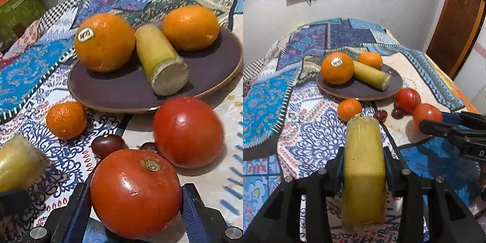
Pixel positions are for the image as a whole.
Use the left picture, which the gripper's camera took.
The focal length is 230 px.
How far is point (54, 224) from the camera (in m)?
0.083
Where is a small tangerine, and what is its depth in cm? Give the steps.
Location: (66, 120)
Edge pixels: (62, 102), (72, 139)
Span in the image = sqrt((72 - 62)**2 + (139 - 102)**2) = 38 px
Actual span ~ 3.4 cm
Depth = focal length * actual span / span in the image = 230 * 3.4 / 38 = 20.6 cm
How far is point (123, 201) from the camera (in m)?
0.100
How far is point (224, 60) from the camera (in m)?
0.206
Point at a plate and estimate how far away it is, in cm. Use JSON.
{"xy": [229, 70], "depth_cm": 18.3}
